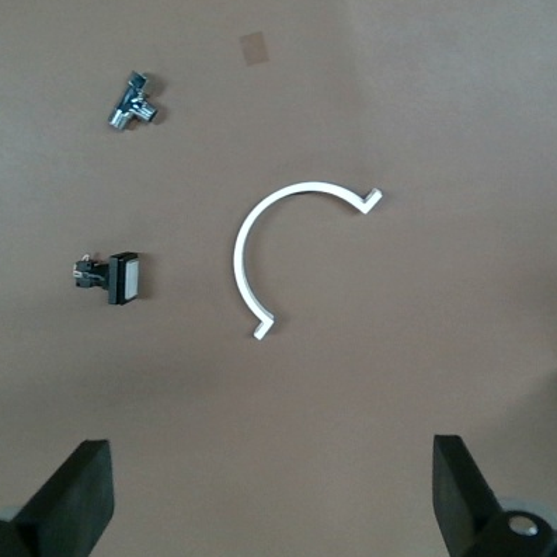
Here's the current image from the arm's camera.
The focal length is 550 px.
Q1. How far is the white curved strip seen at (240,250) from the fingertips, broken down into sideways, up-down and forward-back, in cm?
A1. Left by 6.0 centimetres, then up by 2.0 centimetres, then forward by 39.6 centimetres.

